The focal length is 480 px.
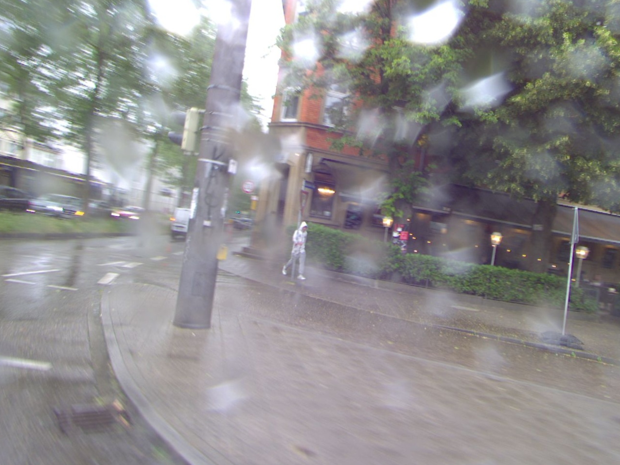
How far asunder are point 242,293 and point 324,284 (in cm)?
446

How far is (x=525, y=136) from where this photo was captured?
13063mm

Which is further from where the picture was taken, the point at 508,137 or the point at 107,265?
the point at 508,137

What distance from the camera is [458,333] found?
10741 millimetres

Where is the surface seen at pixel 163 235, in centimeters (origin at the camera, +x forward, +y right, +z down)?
(3012, -908, 19)

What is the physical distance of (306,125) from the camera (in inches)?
768

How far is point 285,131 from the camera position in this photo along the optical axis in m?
20.3

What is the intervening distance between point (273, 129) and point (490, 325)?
40.8 feet

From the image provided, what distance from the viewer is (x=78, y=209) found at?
2698 cm

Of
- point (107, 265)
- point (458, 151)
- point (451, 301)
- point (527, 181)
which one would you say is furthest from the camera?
point (458, 151)

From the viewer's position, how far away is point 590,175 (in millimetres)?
11790

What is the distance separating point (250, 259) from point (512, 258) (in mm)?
12327

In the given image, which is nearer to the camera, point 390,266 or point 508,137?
point 508,137

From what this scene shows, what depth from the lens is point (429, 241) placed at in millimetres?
21203

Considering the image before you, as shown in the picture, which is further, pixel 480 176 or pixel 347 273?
pixel 347 273

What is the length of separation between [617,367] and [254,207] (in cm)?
1514

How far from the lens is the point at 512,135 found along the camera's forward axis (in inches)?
522

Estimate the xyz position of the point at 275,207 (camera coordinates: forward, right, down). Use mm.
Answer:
(21029, -1490, -1058)

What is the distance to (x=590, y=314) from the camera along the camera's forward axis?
49.0ft

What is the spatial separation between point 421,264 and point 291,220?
6.38 meters

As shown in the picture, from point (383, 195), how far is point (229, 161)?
30.4 ft

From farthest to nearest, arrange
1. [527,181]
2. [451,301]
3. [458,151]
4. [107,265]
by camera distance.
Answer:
[458,151]
[451,301]
[527,181]
[107,265]

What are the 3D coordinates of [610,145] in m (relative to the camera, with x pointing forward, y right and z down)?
(12.43, 7.95, -2.21)
